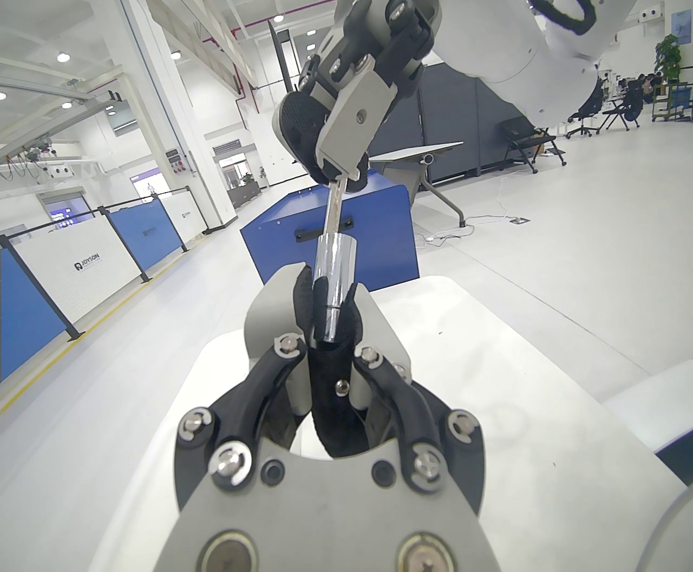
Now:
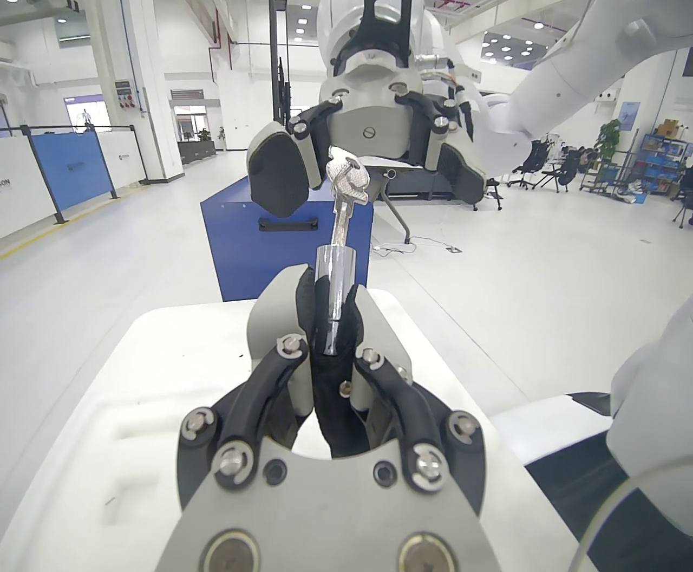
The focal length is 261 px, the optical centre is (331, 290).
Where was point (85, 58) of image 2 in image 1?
[138, 140]
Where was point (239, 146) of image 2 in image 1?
[279, 179]
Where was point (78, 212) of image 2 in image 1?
[159, 268]
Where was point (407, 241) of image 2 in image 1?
[462, 224]
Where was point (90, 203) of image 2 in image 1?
[167, 259]
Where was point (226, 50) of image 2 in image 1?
[250, 97]
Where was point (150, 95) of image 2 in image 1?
[196, 156]
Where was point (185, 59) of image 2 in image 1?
[218, 116]
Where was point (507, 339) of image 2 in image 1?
[608, 308]
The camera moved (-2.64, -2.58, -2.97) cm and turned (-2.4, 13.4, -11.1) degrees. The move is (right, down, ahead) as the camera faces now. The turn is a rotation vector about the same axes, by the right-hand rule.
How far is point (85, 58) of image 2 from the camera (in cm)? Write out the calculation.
Same point in image 1: (138, 140)
Lens distortion: too large to triangulate
Depth by eye ≈ 374.0 cm
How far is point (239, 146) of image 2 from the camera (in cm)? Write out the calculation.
Same point in image 1: (279, 179)
Lens distortion: small
With the camera's turn undone = (279, 179) rotated by (2.4, -13.4, 11.1) degrees = (236, 143)
Shift in x = 236 − 239 = -3 px, too small to triangulate
Depth by eye ≈ 652.1 cm
